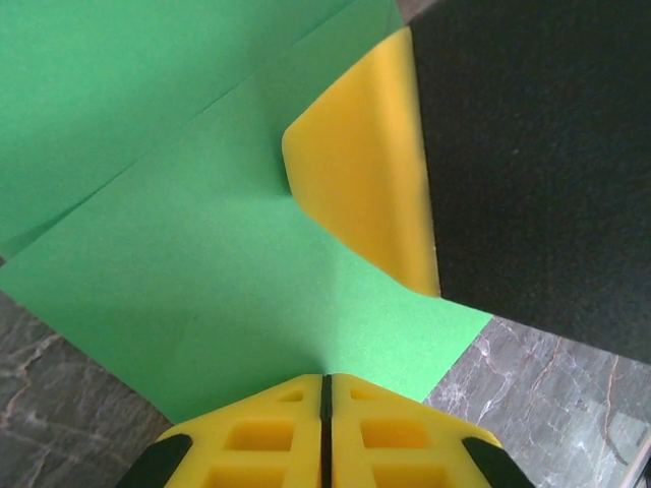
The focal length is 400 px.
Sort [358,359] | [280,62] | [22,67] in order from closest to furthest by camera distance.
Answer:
[22,67], [280,62], [358,359]

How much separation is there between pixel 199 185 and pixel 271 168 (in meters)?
0.015

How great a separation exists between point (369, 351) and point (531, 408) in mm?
92

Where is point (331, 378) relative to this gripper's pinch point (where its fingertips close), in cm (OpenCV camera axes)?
(0.1, -0.6, -0.8)

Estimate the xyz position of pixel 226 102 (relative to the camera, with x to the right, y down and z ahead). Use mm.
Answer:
(-18, -27, 74)

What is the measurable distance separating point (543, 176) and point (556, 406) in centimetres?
15.9

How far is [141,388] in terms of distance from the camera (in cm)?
7.3

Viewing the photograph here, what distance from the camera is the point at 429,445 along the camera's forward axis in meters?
0.062

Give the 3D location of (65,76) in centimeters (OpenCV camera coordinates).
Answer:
(-3.9, -2.6, 6.1)

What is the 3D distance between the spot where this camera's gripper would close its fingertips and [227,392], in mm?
24

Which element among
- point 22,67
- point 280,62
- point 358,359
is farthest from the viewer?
point 358,359

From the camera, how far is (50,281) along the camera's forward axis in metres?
0.063

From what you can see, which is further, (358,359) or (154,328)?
(358,359)

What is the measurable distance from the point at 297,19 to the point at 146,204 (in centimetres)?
4.8

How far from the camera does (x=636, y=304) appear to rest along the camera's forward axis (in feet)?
0.147

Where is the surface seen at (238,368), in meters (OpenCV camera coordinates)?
(-0.017, 0.026, 0.083)

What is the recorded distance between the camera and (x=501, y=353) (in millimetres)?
137

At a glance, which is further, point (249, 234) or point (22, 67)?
point (249, 234)

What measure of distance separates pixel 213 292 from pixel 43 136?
0.038 m

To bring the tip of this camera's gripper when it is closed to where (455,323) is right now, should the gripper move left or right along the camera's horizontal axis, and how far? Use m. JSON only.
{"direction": "right", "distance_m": 0.039}

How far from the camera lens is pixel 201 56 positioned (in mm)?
71

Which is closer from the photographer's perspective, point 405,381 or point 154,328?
point 154,328

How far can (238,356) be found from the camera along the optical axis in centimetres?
8.3

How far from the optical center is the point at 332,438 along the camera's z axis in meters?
0.067

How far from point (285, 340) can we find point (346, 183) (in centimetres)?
4.2

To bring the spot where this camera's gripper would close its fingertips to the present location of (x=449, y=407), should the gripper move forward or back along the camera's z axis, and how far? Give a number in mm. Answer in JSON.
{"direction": "forward", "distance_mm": 31}

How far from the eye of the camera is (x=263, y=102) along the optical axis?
78 millimetres
